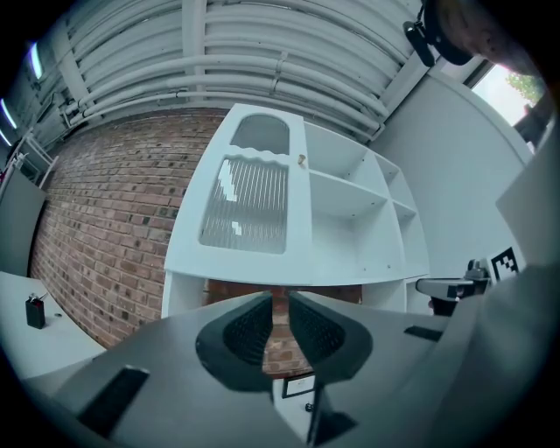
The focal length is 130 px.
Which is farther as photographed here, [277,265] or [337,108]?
[337,108]

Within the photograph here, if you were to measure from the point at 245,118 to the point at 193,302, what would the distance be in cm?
66.2

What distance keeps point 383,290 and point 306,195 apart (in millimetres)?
511

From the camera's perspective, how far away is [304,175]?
1.181 feet

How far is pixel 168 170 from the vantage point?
61.7 centimetres

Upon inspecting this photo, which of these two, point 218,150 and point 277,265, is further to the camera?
point 218,150

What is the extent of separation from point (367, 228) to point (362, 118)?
3.516 ft

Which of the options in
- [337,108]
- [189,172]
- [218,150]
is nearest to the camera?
[218,150]

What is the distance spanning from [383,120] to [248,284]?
178.3 cm

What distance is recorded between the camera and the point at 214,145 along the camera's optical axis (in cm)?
33.3

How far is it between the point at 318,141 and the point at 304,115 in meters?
0.776

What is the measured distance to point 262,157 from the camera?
35.0 cm

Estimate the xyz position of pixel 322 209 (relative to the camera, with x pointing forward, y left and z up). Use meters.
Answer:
(0.616, -0.206, 0.072)

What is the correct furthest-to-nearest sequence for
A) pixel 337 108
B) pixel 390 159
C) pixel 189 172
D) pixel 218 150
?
pixel 390 159 > pixel 337 108 > pixel 189 172 > pixel 218 150

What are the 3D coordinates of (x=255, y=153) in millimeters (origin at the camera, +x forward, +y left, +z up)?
(349, 70, 203)

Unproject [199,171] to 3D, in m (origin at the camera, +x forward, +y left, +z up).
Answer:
(0.292, 0.203, 0.133)

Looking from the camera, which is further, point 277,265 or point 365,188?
point 365,188

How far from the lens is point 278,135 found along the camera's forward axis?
0.417m

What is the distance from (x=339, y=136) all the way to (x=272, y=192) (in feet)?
1.764

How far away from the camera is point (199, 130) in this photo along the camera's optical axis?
2.563 feet

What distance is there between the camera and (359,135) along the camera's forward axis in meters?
1.248

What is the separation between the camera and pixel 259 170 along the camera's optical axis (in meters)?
0.341

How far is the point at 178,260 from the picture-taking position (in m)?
0.216
